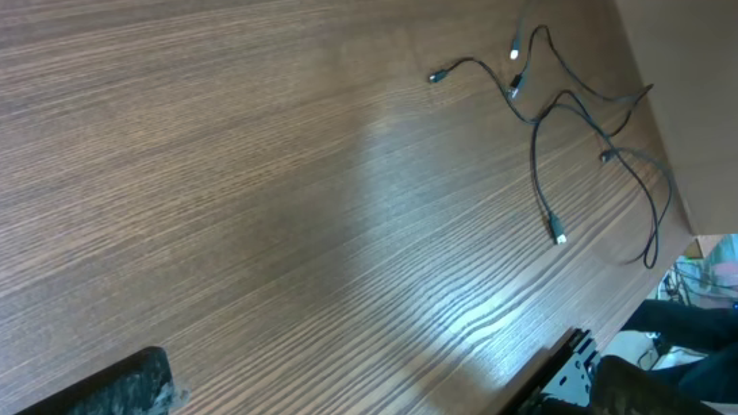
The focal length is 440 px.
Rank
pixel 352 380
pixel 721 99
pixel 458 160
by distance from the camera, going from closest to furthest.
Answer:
pixel 352 380 < pixel 458 160 < pixel 721 99

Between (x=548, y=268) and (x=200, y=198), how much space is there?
434mm

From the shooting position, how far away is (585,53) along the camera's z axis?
673 millimetres

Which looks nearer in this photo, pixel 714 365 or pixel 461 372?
pixel 461 372

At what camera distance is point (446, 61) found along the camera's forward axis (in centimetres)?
52.0

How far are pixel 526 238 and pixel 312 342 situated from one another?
0.308 m

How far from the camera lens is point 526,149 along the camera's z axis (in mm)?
575

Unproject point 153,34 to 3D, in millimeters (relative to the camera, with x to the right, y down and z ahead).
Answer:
(-173, -139, 361)

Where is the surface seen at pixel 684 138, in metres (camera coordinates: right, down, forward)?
(0.553, -0.121, 0.740)

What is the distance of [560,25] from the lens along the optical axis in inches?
25.53

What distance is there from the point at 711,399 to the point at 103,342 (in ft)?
4.400

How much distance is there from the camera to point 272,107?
0.404m

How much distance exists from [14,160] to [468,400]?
1.510ft

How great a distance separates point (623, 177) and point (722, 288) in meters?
1.951

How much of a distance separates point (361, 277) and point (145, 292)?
0.187 metres

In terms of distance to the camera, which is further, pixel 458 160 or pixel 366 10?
pixel 458 160

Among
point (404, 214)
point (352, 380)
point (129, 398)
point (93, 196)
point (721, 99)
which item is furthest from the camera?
point (721, 99)

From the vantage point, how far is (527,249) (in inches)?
21.69

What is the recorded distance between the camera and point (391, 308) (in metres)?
0.440

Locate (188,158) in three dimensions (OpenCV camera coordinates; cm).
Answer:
(-14.6, -3.9, 36.3)

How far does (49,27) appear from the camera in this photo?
1.074 ft

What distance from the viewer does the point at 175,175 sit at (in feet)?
1.167

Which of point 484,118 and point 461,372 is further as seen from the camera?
point 484,118
